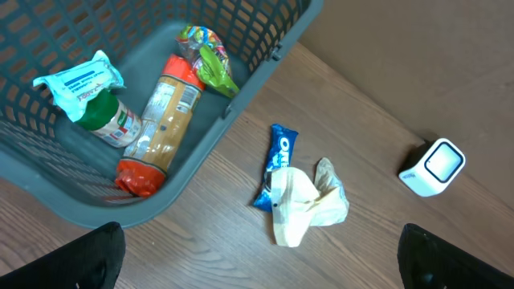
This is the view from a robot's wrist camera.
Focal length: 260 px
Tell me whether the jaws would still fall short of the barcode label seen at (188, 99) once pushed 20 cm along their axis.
yes
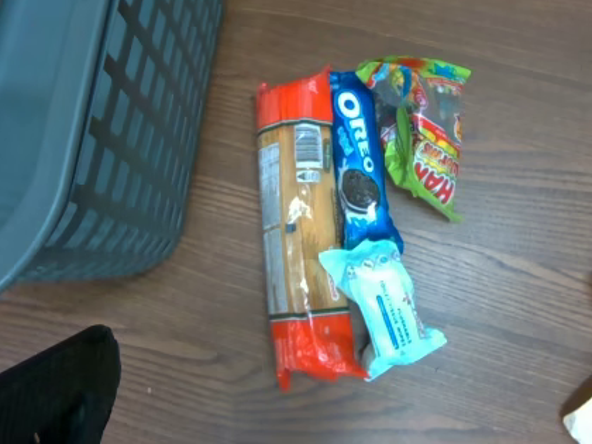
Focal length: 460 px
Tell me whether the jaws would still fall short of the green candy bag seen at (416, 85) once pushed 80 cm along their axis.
no
